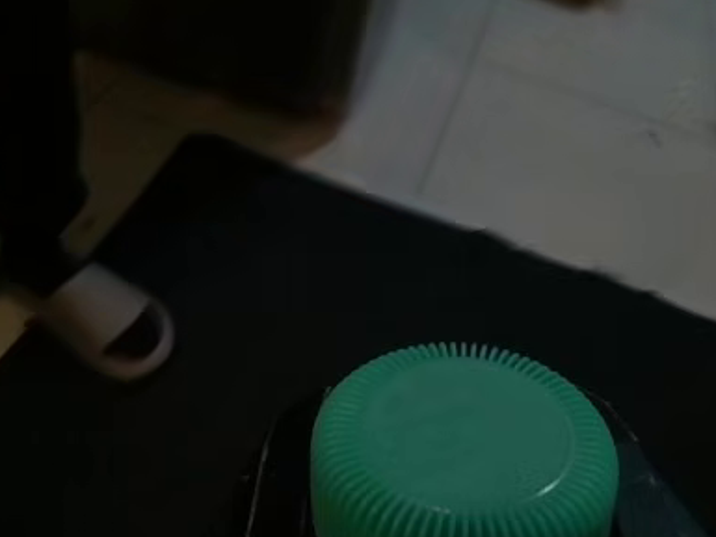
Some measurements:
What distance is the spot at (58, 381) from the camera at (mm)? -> Approx. 900 mm
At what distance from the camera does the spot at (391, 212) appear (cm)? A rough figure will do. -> Approx. 119 cm
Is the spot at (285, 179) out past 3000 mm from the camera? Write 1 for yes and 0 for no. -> 0
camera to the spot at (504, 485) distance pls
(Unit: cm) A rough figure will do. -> Approx. 6 cm
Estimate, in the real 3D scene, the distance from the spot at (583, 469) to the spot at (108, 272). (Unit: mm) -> Approx. 1010 mm
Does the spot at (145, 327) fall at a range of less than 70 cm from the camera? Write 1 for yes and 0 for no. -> 0
